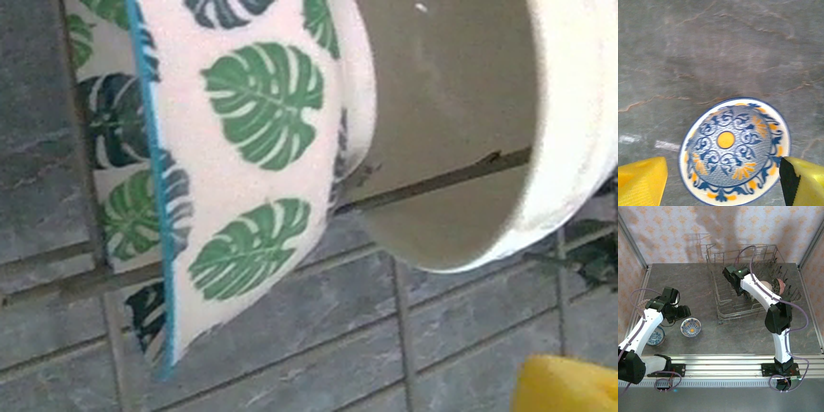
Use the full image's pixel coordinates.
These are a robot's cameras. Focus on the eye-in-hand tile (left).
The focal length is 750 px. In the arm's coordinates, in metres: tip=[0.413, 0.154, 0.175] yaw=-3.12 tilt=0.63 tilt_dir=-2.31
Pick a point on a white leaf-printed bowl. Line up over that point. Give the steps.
White leaf-printed bowl: pixel (212, 90)
Where the gripper would land: (1, 220)
Gap right in the picture ≈ 0.010 m
Gap up in the picture ≈ 0.039 m
Picture right, in the arm's axes = (cos(yaw), sin(yaw)) = (cos(-3.12), sin(-3.12)) = (-1.000, -0.022)
Picture up, in the arm's axes = (-sin(yaw), cos(yaw)) = (0.022, -1.000)
Move = gap right * picture right + gap up * picture up = 0.010 * (-1.000, -0.022) + 0.039 * (0.022, -1.000) = (-0.009, -0.039) m
Goal = tip + move = (0.413, 0.154) + (-0.009, -0.039) = (0.404, 0.115) m
Distance to move = sqrt((-0.009)^2 + (-0.039)^2) = 0.040 m
Already lined up (within 0.02 m)? 0.040 >= 0.02, so no
